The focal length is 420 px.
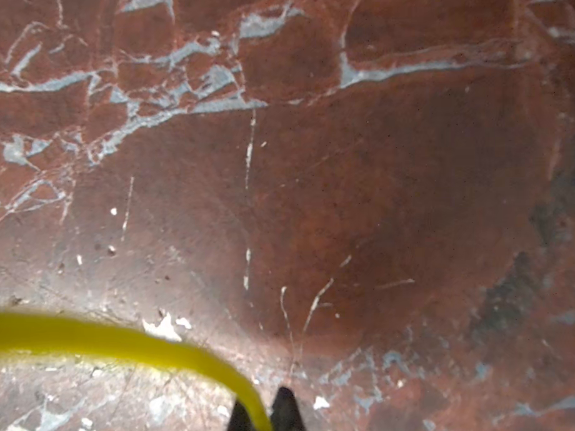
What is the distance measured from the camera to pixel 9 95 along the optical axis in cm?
12.2

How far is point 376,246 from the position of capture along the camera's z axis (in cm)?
12.4

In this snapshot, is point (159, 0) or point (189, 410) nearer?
point (159, 0)

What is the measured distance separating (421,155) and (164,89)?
7.6 cm

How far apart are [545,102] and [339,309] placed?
0.077 metres

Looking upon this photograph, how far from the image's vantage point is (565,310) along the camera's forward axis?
0.125 meters

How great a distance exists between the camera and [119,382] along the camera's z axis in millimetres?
137

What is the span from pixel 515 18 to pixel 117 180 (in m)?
0.120

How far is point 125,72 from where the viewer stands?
0.119 metres

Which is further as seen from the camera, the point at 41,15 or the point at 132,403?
the point at 132,403

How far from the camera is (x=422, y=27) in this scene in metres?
0.113

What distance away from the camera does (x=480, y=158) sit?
0.389ft

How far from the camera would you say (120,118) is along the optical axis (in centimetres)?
12.2

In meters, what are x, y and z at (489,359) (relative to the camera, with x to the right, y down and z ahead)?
(0.056, 0.037, 0.128)

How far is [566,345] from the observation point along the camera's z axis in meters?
0.127

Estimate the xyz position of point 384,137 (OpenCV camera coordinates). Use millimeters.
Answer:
(27, -21, 119)

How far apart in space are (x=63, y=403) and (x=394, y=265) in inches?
4.43

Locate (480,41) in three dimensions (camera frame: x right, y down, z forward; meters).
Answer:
(0.051, -0.044, 0.113)

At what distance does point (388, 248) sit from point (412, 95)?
1.60 inches

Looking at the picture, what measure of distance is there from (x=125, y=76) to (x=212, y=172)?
1.48 inches
